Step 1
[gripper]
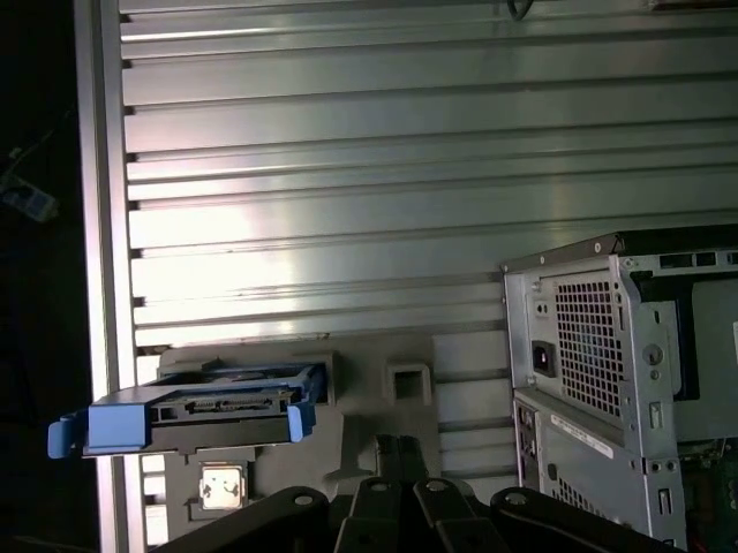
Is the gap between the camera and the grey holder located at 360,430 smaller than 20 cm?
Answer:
no
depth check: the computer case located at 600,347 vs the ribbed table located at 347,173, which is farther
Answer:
the ribbed table
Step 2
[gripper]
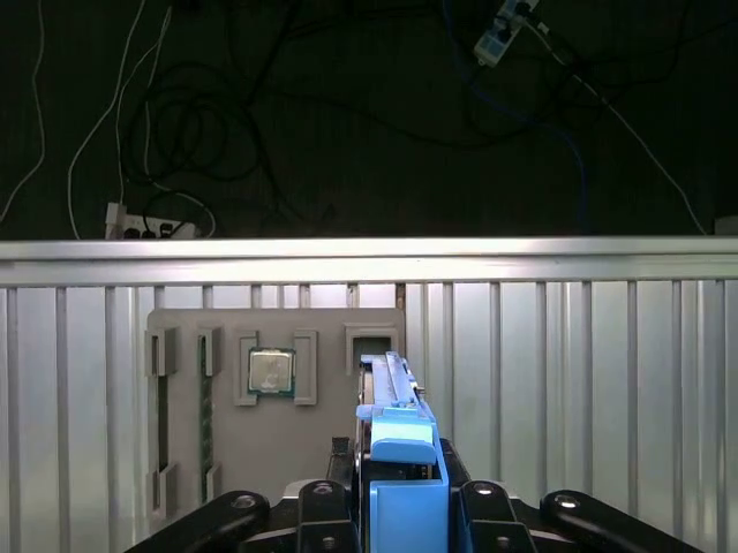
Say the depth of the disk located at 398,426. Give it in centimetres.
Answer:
13.5 cm
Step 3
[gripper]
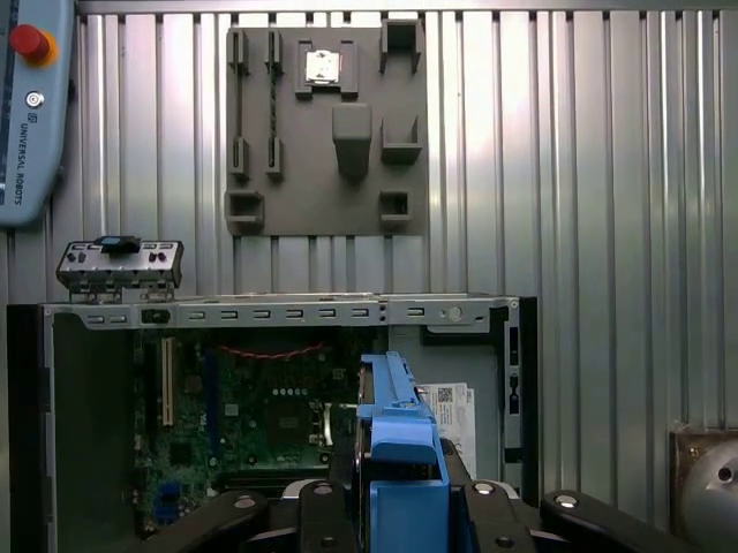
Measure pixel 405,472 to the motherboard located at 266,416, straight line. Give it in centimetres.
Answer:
36.6 cm
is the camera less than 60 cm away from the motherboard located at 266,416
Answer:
yes
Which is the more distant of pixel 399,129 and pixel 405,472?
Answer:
pixel 399,129
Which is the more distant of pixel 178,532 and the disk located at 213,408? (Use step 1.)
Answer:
pixel 178,532
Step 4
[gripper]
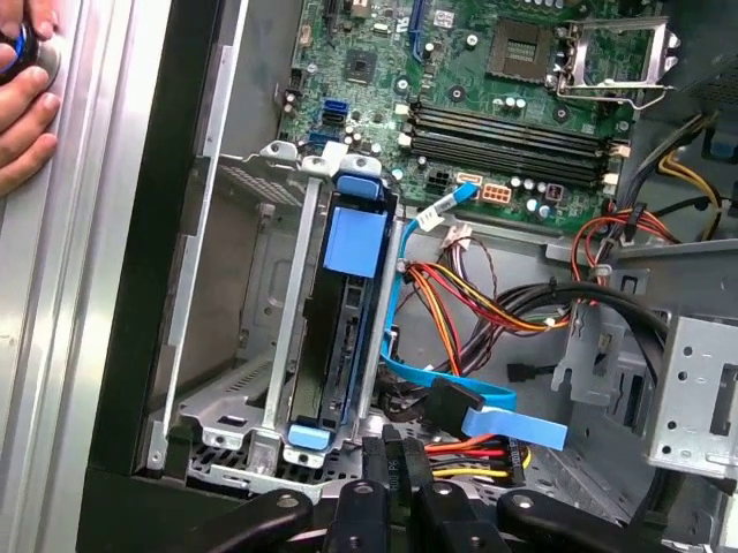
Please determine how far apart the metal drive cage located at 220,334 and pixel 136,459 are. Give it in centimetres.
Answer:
11.6 cm
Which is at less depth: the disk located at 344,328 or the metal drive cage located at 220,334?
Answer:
the disk
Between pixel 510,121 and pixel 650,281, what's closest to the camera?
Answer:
pixel 650,281
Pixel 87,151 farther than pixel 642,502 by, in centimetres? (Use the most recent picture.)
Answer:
15.2 cm
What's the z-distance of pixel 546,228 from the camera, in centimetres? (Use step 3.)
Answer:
48.6 cm
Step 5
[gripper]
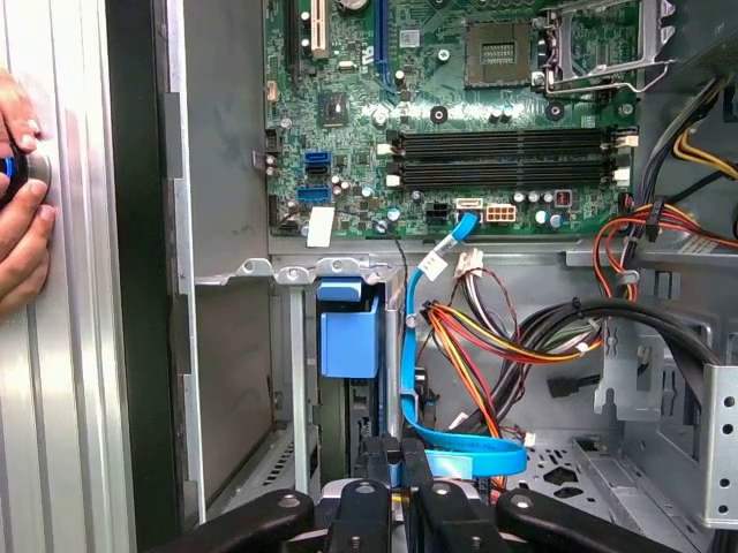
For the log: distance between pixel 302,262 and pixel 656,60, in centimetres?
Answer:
25.5 cm
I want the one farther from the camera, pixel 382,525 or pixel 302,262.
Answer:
pixel 302,262
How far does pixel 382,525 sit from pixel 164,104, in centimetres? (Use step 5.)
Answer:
16.1 cm
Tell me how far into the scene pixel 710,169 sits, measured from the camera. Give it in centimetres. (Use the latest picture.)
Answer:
29.4 cm
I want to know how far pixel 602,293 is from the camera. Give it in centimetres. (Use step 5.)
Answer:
29.4 cm
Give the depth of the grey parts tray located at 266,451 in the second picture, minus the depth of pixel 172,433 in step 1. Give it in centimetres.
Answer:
15.7 cm
